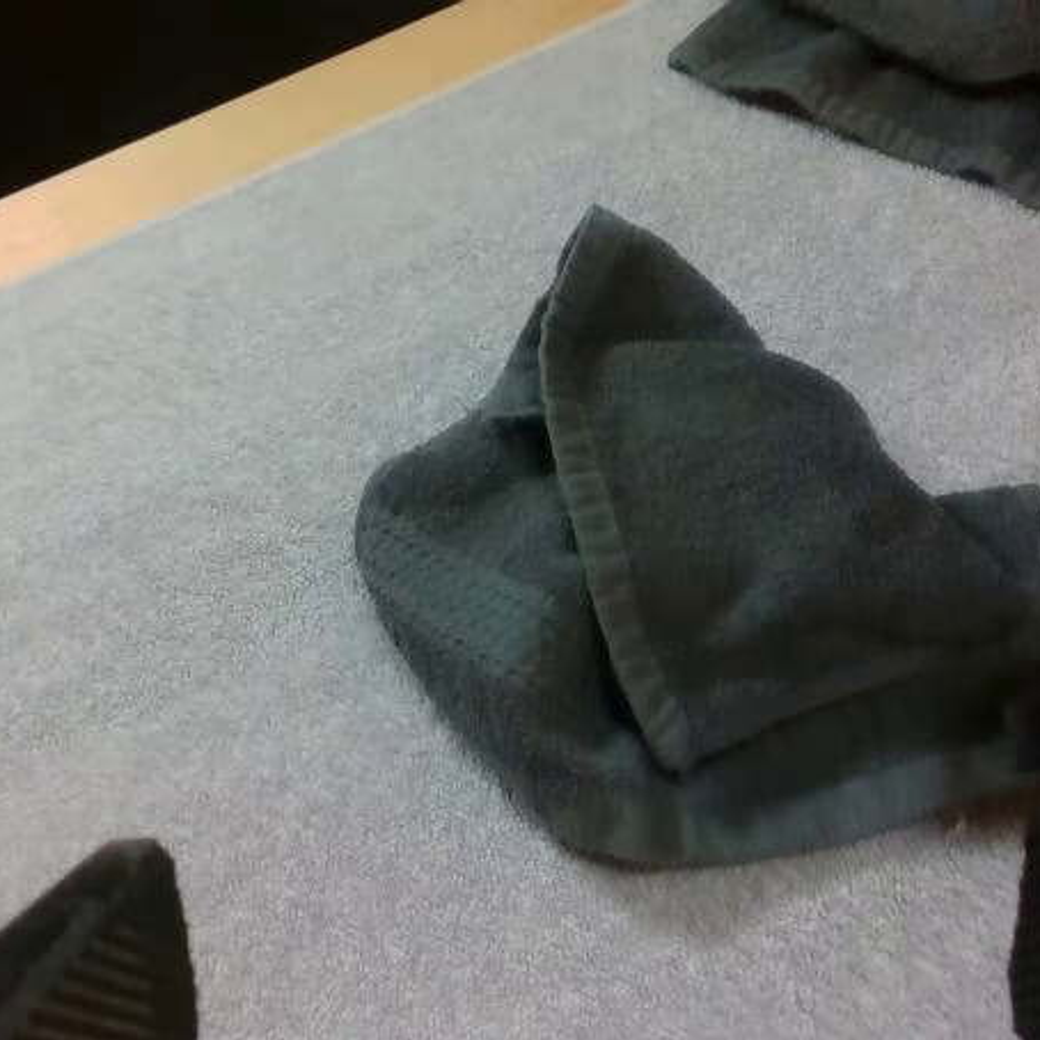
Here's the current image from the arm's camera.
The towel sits 0.398 meters from the camera.
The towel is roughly 0.199 meters across.
